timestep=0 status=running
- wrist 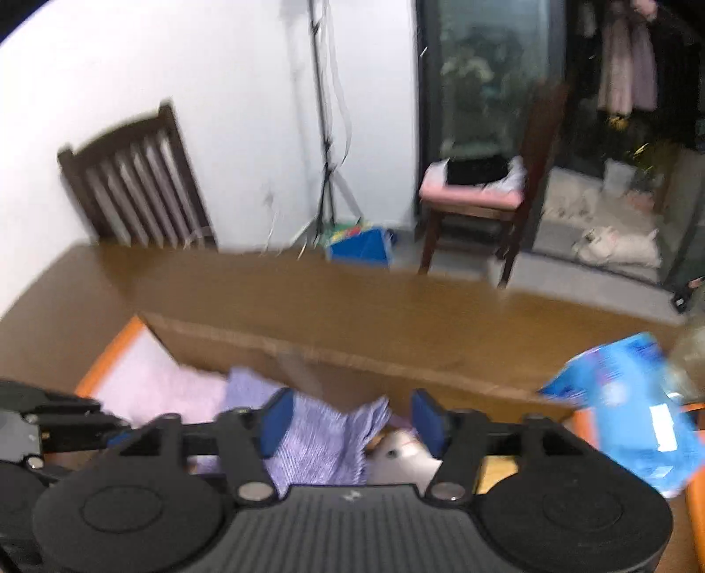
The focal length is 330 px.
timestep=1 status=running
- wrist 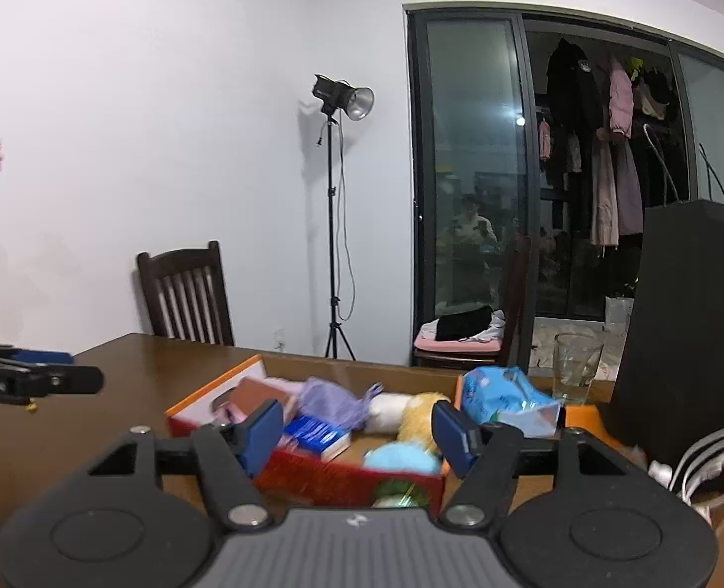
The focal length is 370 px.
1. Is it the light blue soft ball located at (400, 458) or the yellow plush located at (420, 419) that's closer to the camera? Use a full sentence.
For the light blue soft ball located at (400, 458) versus the yellow plush located at (420, 419), closer to the camera is the light blue soft ball.
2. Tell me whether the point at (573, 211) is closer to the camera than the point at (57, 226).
no
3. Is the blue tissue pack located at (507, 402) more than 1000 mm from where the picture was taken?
no
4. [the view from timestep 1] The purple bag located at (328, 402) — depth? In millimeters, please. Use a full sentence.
The purple bag located at (328, 402) has a depth from the camera of 487 mm.
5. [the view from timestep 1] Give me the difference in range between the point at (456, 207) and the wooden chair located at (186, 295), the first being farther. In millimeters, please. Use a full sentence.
The depth of the point at (456, 207) exceeds that of the wooden chair located at (186, 295) by 800 mm.
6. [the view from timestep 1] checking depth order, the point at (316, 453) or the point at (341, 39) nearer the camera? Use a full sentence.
Weighing the point at (316, 453) against the point at (341, 39) for camera distance, the nearer is the point at (316, 453).
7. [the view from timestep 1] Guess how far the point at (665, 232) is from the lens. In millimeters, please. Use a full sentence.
Along the camera's viewing axis, the point at (665, 232) is 344 mm out.
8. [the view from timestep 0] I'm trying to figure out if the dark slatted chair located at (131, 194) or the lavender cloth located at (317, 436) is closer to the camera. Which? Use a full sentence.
Weighing the dark slatted chair located at (131, 194) against the lavender cloth located at (317, 436) for camera distance, the nearer is the lavender cloth.
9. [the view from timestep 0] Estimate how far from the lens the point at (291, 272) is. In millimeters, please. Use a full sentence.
The scene depth at the point at (291, 272) is 373 mm.
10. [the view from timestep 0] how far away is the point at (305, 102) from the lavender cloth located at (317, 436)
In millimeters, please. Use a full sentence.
The distance separating the lavender cloth located at (317, 436) and the point at (305, 102) is roughly 1629 mm.
